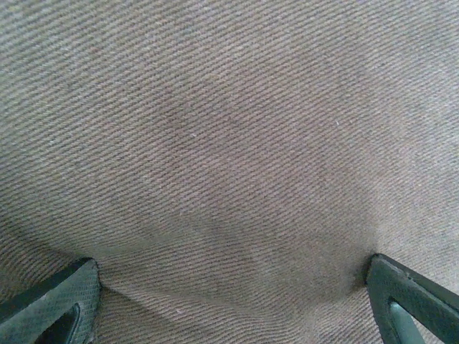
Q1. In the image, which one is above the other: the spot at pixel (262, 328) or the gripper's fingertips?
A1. The gripper's fingertips

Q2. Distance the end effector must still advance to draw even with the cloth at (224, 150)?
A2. 1.4 cm

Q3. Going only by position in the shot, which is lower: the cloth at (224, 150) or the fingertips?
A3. The fingertips

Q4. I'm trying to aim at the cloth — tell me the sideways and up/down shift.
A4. Left 0.3 cm; up 3.9 cm

